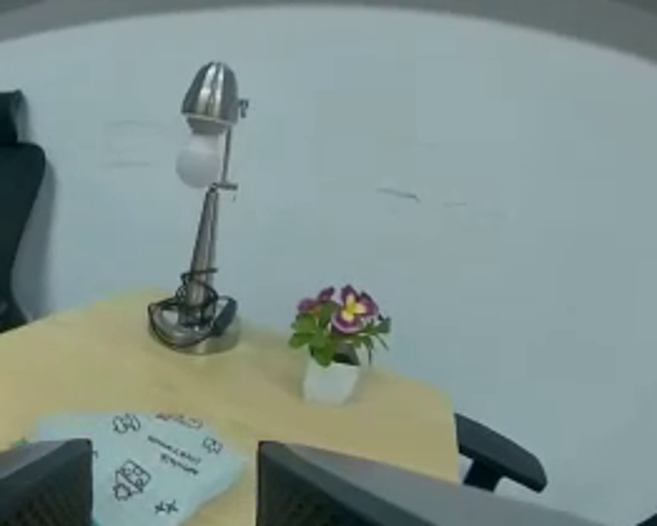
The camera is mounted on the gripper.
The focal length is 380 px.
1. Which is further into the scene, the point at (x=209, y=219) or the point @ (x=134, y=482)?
The point at (x=209, y=219).
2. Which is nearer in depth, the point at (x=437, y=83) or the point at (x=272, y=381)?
The point at (x=272, y=381).
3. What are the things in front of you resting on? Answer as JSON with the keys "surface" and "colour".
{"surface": "tabletop", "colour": "pale yellow"}
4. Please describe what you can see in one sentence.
A metal desk lamp, a small potted plant with purple and yellow flowers, and a light blue printed item sit on a pale yellow tabletop in front of a plain, pale wall.
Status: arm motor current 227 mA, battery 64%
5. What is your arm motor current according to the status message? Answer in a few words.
227 mA
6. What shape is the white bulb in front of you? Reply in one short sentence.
The bulb is round.
